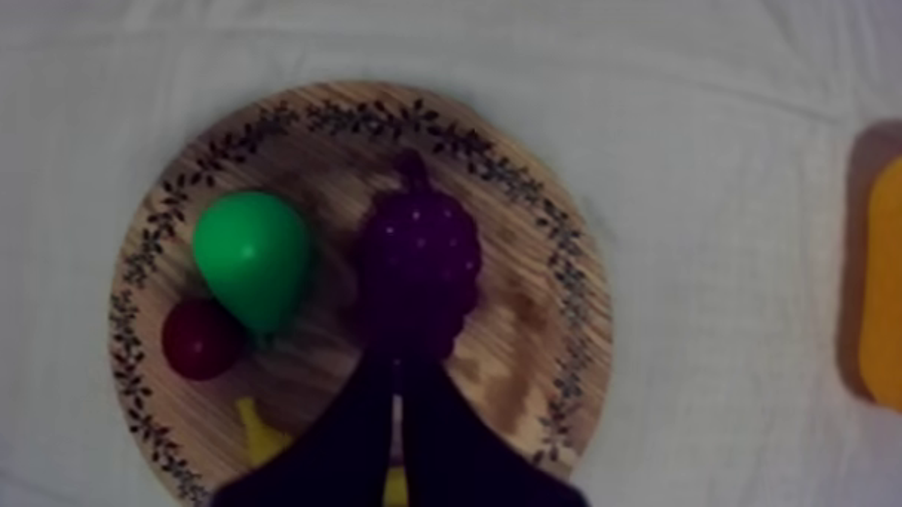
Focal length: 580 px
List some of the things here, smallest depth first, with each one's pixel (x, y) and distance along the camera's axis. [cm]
- green toy pear: [252, 249]; 28.1 cm
- purple toy grapes: [419, 260]; 28.3 cm
- red toy ball: [201, 340]; 28.9 cm
- orange plastic object: [880, 346]; 29.9 cm
- yellow toy banana: [264, 442]; 30.7 cm
- round wooden plate: [533, 360]; 32.5 cm

